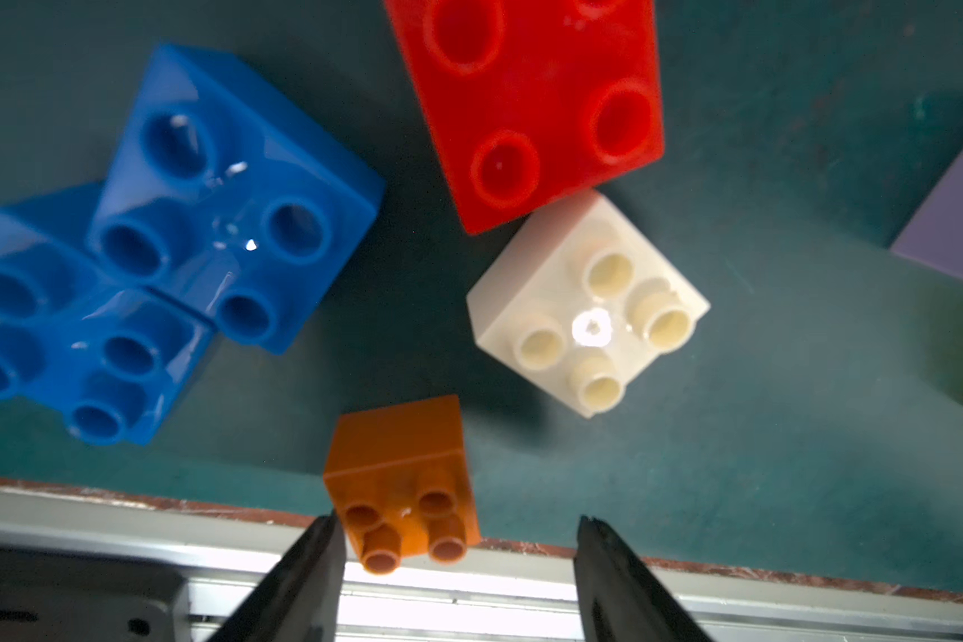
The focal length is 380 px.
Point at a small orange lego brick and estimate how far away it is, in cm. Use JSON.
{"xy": [397, 480], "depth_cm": 8.2}
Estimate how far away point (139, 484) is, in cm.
10.2
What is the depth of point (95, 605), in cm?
11.8
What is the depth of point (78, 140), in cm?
6.4
